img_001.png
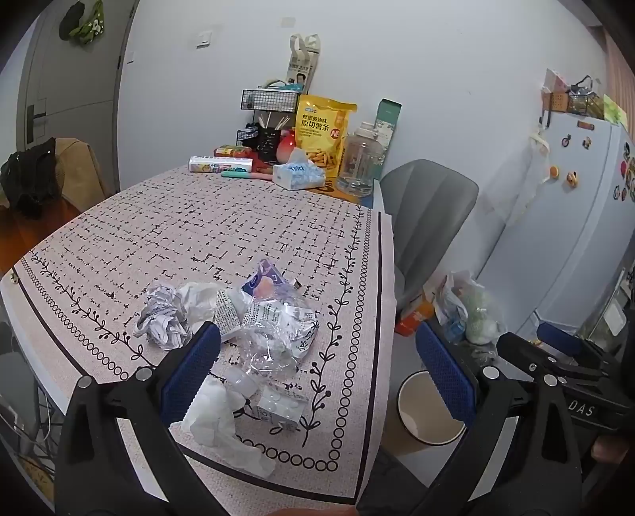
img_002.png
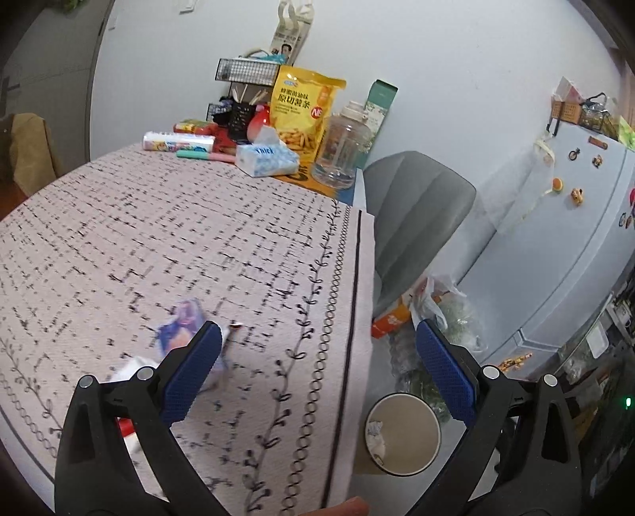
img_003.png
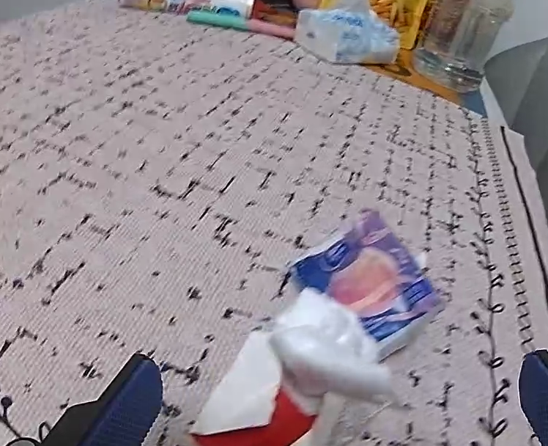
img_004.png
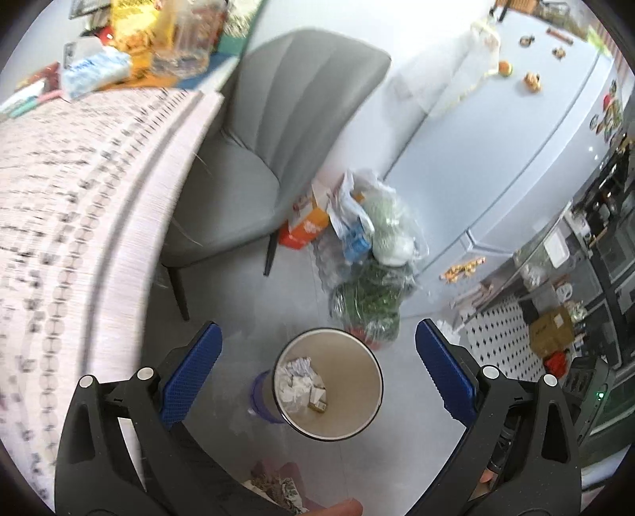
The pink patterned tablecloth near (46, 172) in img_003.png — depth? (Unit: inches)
10.8 inches

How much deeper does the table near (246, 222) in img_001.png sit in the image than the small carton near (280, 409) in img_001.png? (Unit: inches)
11.0 inches

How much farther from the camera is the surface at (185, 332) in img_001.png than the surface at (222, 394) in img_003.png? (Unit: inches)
1.4 inches

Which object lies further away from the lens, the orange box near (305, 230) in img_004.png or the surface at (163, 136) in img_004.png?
The orange box near (305, 230) in img_004.png

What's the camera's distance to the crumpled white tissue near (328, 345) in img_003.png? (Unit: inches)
6.7 inches

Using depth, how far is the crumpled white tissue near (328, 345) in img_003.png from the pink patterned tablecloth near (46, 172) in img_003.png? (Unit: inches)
8.6 inches

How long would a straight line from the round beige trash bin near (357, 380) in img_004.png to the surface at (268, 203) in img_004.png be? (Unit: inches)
19.8 inches

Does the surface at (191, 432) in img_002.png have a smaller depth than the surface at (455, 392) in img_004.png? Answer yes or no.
No

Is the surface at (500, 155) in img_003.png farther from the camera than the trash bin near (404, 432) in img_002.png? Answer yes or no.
No

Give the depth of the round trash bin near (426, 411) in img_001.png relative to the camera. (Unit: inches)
25.0 inches

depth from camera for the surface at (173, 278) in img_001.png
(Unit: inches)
11.7 inches

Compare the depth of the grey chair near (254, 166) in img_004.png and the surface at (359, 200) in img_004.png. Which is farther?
The surface at (359, 200) in img_004.png

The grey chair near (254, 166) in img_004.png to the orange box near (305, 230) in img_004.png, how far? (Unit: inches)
15.8 inches

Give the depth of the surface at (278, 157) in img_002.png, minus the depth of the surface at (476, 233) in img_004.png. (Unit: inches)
-4.3 inches

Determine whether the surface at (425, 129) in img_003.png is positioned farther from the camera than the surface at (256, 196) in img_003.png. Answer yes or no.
Yes

